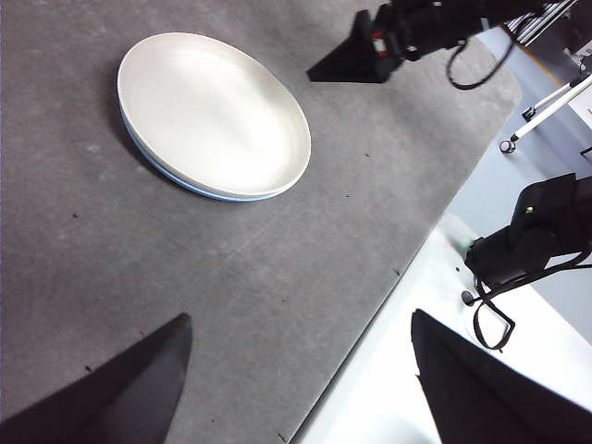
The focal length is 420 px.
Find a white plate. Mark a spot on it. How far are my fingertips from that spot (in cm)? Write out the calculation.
Where the fingertips would meet: pixel (306, 323), depth ≈ 12.3 cm
White plate: pixel (213, 117), depth ≈ 45.4 cm
Forward = object depth - fingertip depth = 45.4 - 12.3 = 33.1 cm
Right of the fingertips ≈ -9.8 cm
Down from the fingertips ≈ -14.4 cm
Total distance = sqrt(forward^2 + right^2 + down^2) = sqrt(33.1^2 + (-9.8)^2 + (-14.4)^2) = 37.4 cm
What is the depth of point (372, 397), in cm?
39.6
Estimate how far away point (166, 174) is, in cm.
38.8
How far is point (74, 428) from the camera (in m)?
0.070
